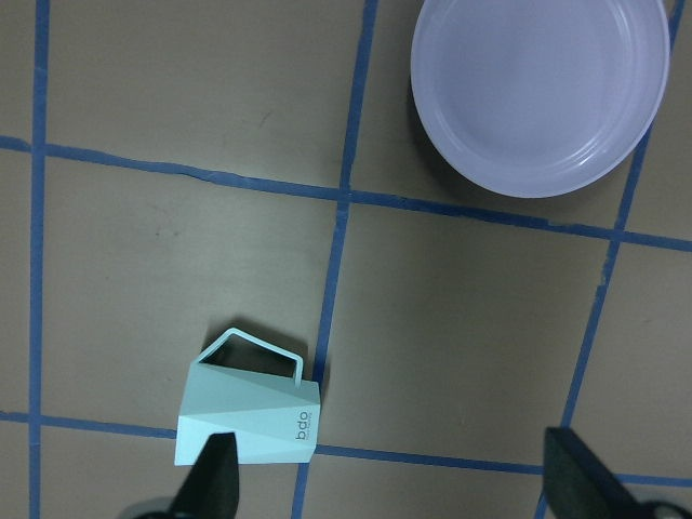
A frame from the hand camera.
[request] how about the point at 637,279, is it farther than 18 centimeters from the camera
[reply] Yes.
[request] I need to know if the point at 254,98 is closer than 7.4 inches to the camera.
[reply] No.
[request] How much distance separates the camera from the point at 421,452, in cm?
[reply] 47.8 centimeters.
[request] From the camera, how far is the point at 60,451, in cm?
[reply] 45.1 centimeters.
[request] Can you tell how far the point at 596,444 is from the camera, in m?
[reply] 0.490 meters.
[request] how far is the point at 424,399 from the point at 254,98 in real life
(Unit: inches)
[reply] 11.9 inches.
